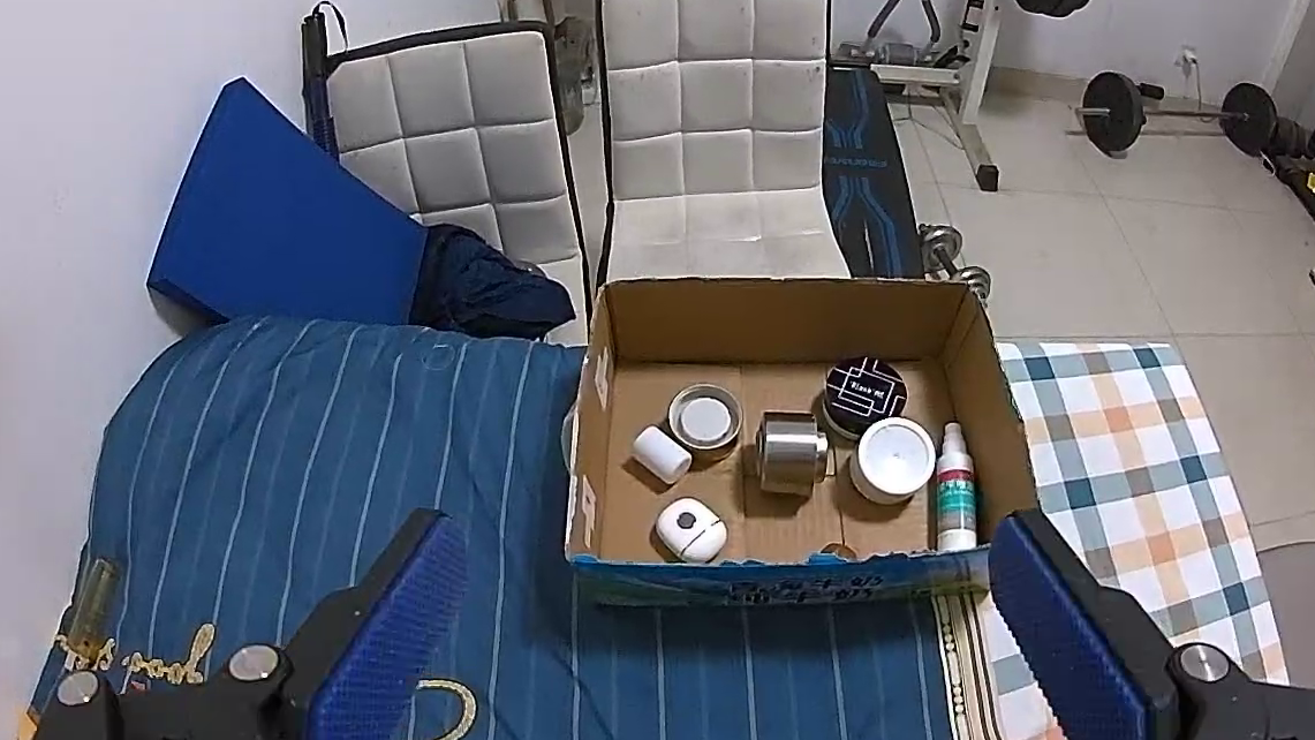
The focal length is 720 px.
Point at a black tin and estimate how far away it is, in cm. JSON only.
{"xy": [864, 392], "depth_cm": 60.3}
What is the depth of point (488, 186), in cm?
105.7
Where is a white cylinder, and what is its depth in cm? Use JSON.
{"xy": [659, 452], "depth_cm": 56.5}
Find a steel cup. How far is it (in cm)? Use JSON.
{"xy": [790, 452], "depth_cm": 53.6}
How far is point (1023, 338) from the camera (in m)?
1.596
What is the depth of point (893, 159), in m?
1.751
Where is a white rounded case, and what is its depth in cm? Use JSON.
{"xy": [688, 527], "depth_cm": 52.7}
